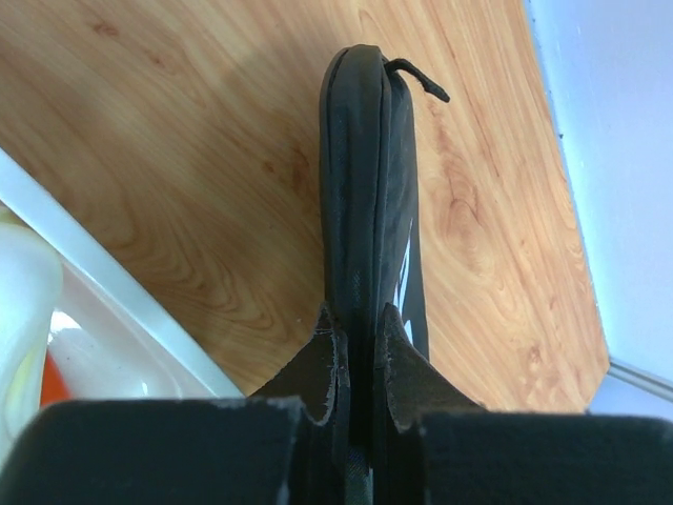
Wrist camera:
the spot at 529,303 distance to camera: 52 centimetres
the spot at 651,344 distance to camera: 73 centimetres
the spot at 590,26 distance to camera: 37 centimetres
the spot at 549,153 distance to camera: 45 centimetres
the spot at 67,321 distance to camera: 20 centimetres
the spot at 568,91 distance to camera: 43 centimetres
